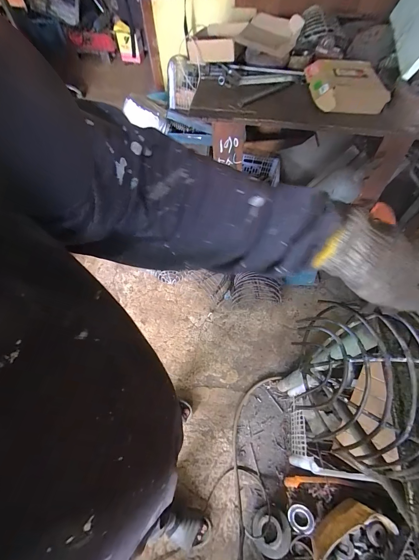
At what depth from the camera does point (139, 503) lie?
9.45 inches

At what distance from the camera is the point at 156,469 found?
0.862 ft

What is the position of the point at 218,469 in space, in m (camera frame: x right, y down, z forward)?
(0.036, 0.765, 1.020)

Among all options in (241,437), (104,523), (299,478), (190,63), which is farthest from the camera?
(190,63)

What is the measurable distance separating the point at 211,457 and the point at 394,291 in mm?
1094

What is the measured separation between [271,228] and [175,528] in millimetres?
1126

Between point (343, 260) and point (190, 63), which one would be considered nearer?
point (343, 260)

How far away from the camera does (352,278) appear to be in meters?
0.247

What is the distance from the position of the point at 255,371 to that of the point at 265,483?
432 mm

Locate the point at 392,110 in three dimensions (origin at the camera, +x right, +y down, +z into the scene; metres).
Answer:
(0.651, -0.598, 0.930)

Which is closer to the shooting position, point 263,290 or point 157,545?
point 157,545

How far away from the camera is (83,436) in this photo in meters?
0.208

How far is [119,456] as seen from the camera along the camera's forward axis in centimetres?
22.4

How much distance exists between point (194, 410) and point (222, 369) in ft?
0.714

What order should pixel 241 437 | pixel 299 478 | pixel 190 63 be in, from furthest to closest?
pixel 190 63, pixel 241 437, pixel 299 478

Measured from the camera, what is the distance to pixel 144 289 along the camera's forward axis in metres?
1.468

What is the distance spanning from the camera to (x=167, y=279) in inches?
58.14

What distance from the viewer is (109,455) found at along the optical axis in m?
0.218

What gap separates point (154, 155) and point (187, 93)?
4.658 ft

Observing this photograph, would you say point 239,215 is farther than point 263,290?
No

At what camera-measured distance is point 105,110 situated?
9.85 inches

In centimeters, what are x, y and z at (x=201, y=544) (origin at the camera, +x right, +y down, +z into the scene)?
(-2.7, 94.3, 88.9)

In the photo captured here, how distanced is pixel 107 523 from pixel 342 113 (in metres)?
1.259
